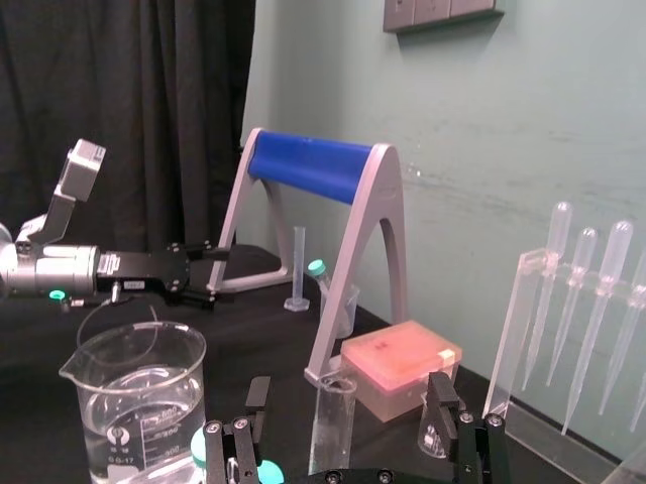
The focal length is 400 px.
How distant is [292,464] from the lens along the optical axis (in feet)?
1.17

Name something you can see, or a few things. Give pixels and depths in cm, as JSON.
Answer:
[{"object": "test tube", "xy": [331, 425], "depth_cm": 18.0}]

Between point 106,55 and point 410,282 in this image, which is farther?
point 106,55

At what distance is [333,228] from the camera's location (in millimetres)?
1149

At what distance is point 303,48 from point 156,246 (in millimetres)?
704

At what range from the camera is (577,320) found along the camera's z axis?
631mm

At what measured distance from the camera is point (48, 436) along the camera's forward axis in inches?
14.38

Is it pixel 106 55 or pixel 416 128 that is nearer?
pixel 416 128

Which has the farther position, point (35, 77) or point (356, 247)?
point (35, 77)

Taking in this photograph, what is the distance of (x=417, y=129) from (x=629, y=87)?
1.255 ft

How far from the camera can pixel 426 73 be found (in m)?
0.82

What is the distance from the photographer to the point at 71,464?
339mm

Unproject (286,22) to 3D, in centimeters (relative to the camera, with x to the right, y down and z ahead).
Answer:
(-12.3, -68.3, 119.1)

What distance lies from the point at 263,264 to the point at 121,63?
710mm

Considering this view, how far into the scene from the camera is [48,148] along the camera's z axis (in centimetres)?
108.1

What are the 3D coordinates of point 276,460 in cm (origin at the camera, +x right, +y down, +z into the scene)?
(-4.6, 19.3, 35.9)

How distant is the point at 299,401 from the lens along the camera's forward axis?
1.427 feet

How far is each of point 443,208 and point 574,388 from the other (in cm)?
50.7
